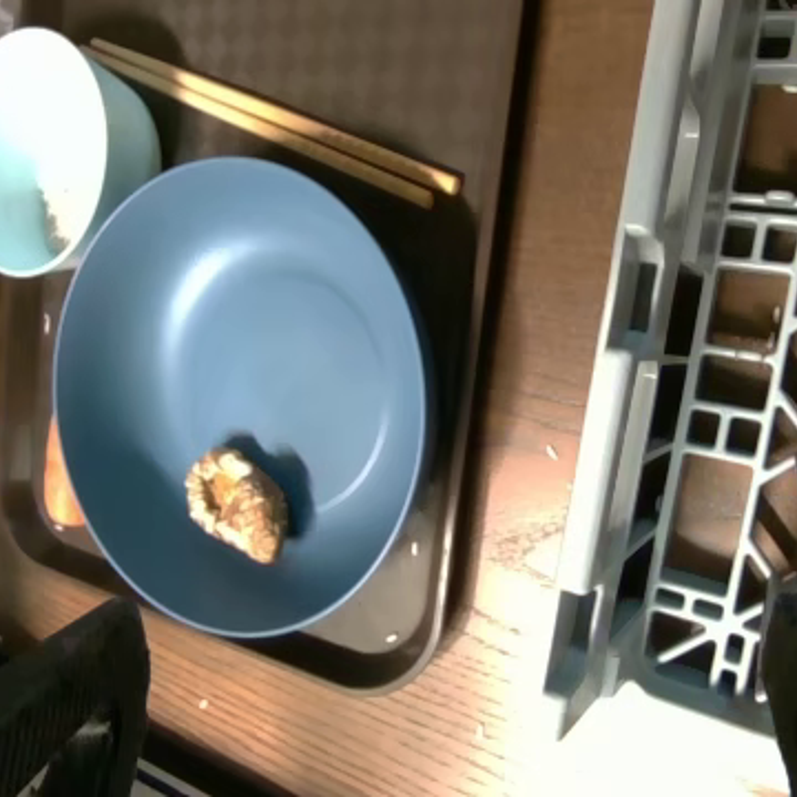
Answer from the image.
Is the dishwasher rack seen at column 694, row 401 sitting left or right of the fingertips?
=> right
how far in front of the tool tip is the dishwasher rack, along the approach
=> around 16.0 cm
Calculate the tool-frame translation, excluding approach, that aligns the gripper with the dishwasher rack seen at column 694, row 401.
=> right 8.1 cm, down 3.7 cm
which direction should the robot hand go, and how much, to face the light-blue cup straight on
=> left 23.0 cm, up 3.5 cm
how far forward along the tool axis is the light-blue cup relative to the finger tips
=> around 34.6 cm
